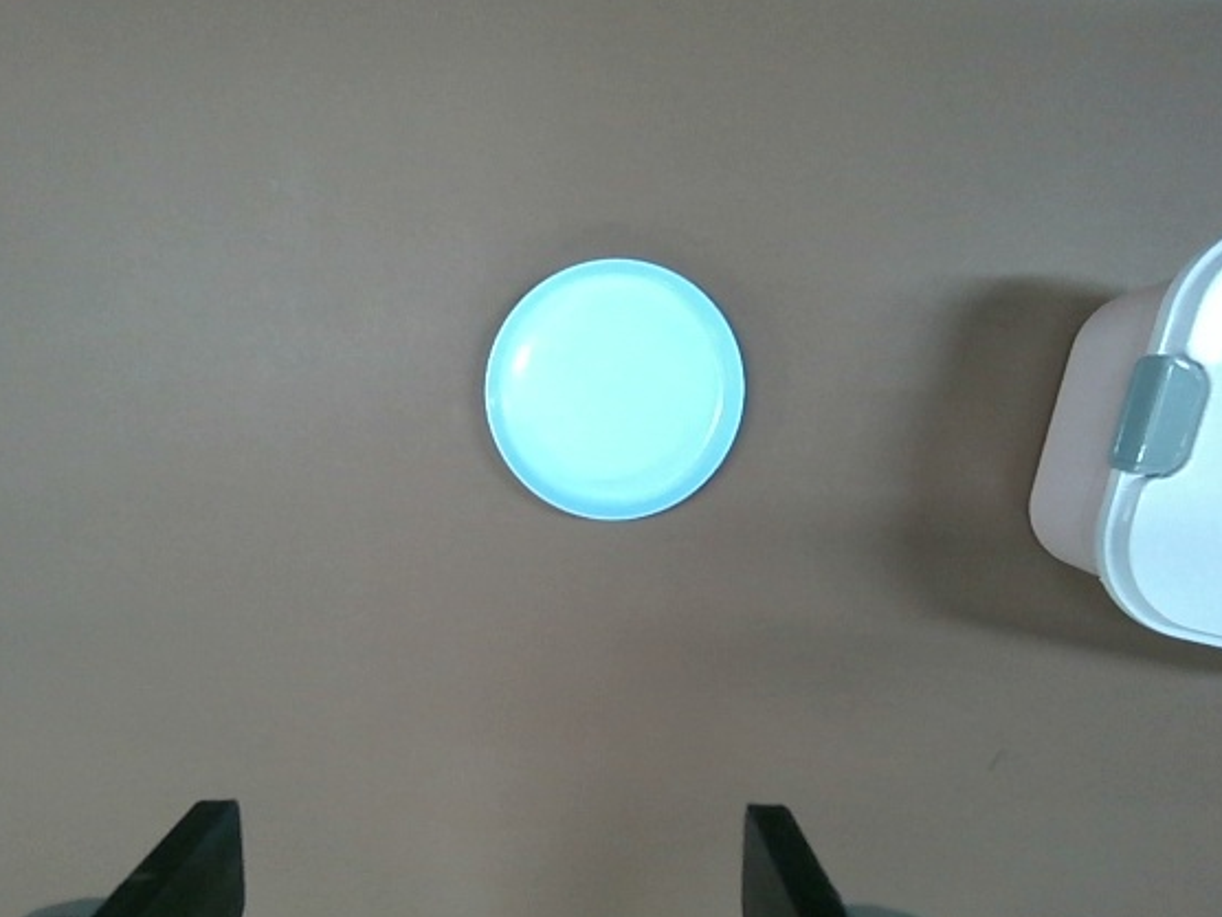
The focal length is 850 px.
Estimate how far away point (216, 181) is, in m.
0.621
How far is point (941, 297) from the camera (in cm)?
61.2
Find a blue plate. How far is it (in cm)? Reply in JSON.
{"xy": [614, 379], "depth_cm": 62.4}
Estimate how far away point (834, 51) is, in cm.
59.1
